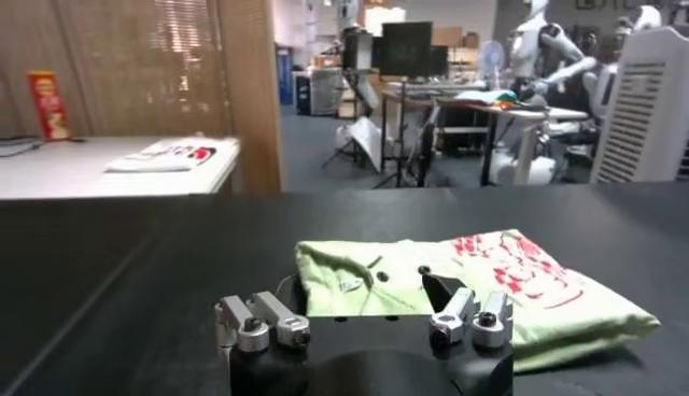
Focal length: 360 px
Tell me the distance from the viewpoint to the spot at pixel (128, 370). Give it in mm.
303
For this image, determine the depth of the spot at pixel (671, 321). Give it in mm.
365
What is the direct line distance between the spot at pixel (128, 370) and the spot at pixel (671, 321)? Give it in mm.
531
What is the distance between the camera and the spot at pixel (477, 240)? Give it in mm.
434
